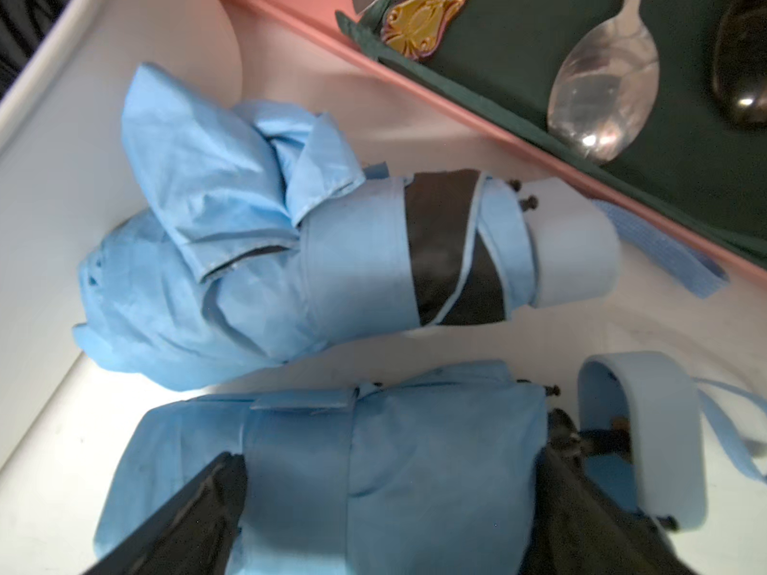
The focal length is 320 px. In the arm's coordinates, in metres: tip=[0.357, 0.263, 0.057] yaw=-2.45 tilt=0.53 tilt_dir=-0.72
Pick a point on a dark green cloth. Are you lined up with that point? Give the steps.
Dark green cloth: pixel (754, 186)
Spot straight below the gripper: (388, 467)
Error right in the image ~ 0.139 m
Error up in the image ~ 0.089 m
Image right, in the arm's axes = (cos(yaw), sin(yaw)) = (cos(-2.45), sin(-2.45)) = (-0.770, -0.638)
Image up, in the arm's axes = (-sin(yaw), cos(yaw)) = (0.638, -0.770)
Move = error right * image right + error up * image up = 0.139 * (-0.770, -0.638) + 0.089 * (0.638, -0.770) = (-0.050, -0.157) m
Target = tip + move = (0.357, 0.263) + (-0.050, -0.157) = (0.307, 0.106) m
Distance to move = sqrt((-0.050)**2 + (-0.157)**2) = 0.165 m
Lined up (within 0.02 m)? 0.165 >= 0.02, so no
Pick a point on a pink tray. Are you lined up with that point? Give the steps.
Pink tray: pixel (313, 27)
Spot straight below the gripper: (388, 467)
Error right in the image ~ -0.040 m
Error up in the image ~ 0.164 m
Image right, in the arm's axes = (cos(yaw), sin(yaw)) = (cos(-2.45), sin(-2.45)) = (-0.770, -0.638)
Image up, in the arm's axes = (-sin(yaw), cos(yaw)) = (0.638, -0.770)
Move = error right * image right + error up * image up = -0.040 * (-0.770, -0.638) + 0.164 * (0.638, -0.770) = (0.135, -0.101) m
Target = tip + move = (0.357, 0.263) + (0.135, -0.101) = (0.492, 0.162) m
Distance to move = sqrt(0.135**2 + (-0.101)**2) = 0.169 m
Lined up (within 0.02 m)? 0.169 >= 0.02, so no
